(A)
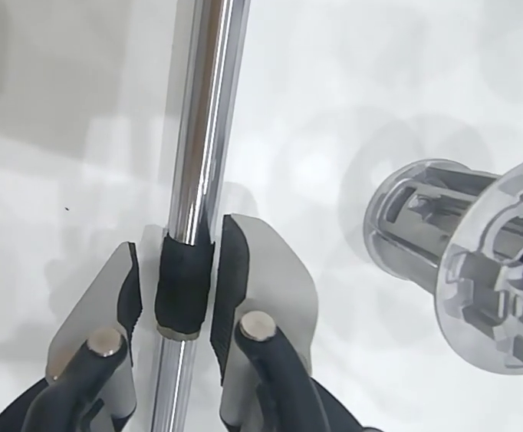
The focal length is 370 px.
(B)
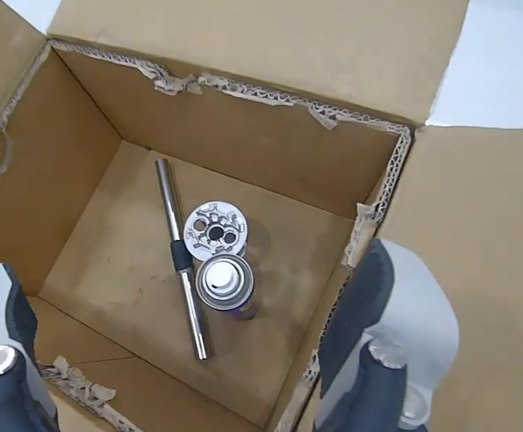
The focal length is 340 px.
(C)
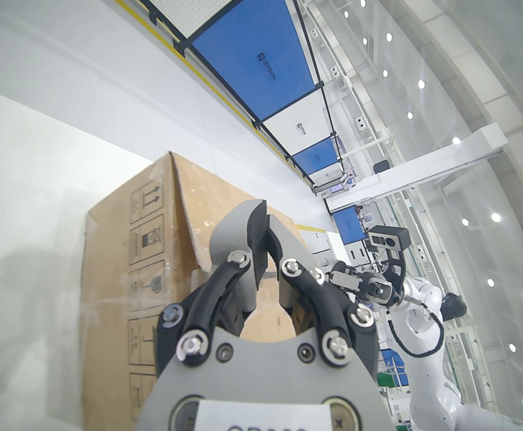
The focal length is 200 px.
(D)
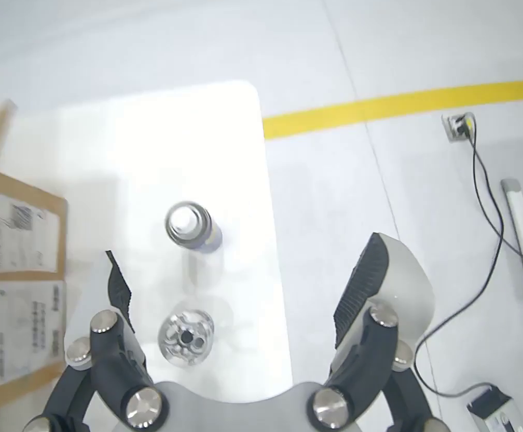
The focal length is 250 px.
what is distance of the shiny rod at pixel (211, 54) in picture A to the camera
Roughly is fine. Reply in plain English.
The camera sees the shiny rod at pixel (211, 54) in picture A at a depth of 5 inches.
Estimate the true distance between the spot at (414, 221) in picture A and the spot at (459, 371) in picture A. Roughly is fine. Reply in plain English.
The actual distance between the spot at (414, 221) in picture A and the spot at (459, 371) in picture A is close to 3 inches.
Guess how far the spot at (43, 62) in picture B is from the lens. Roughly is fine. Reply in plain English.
In camera coordinates, the spot at (43, 62) in picture B has a depth of 11 inches.
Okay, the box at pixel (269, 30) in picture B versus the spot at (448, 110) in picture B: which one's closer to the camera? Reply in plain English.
Comparing how far the box at pixel (269, 30) in picture B and the spot at (448, 110) in picture B are from the camera, the nearer is the box at pixel (269, 30) in picture B.
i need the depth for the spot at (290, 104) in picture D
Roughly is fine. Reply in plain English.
Looking through the camera, the spot at (290, 104) in picture D is about 40 inches away.
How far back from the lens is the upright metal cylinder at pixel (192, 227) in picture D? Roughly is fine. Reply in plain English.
The camera's distance to the upright metal cylinder at pixel (192, 227) in picture D comes out to 9 inches.
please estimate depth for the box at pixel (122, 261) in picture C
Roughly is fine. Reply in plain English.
The distance from the camera to the box at pixel (122, 261) in picture C is 7 inches.
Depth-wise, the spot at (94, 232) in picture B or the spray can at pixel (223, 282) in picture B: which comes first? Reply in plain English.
Weighing the spot at (94, 232) in picture B against the spray can at pixel (223, 282) in picture B for camera distance, the nearer is the spray can at pixel (223, 282) in picture B.
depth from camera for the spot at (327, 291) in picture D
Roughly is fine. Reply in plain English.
The range from the camera to the spot at (327, 291) in picture D is 33 inches.
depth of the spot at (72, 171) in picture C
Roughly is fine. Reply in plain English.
The depth of the spot at (72, 171) in picture C is 9 inches.
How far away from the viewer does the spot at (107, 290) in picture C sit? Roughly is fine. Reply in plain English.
The spot at (107, 290) in picture C lies at roughly 7 inches from the camera.
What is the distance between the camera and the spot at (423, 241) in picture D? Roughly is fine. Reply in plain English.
The camera is separated from the spot at (423, 241) in picture D by 35 inches.
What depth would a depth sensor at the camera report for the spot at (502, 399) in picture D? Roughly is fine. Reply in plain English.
As far as I can tell, the spot at (502, 399) in picture D is 30 inches from the camera.
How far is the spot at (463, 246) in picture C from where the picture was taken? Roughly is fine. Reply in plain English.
The camera depth at the spot at (463, 246) in picture C is 219 inches.
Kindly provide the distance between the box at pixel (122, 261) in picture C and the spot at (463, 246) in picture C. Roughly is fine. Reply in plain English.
The distance from the box at pixel (122, 261) in picture C to the spot at (463, 246) in picture C is 322 inches.
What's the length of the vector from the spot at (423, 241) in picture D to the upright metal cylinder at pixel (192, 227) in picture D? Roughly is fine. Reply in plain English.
The spot at (423, 241) in picture D and the upright metal cylinder at pixel (192, 227) in picture D sit about 37 inches from each other.
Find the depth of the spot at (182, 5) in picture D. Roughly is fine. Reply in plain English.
The distance from the camera to the spot at (182, 5) in picture D is 44 inches.
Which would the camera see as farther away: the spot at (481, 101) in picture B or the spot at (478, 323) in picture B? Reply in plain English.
Given the spot at (481, 101) in picture B and the spot at (478, 323) in picture B, the farther one from the lens is the spot at (481, 101) in picture B.
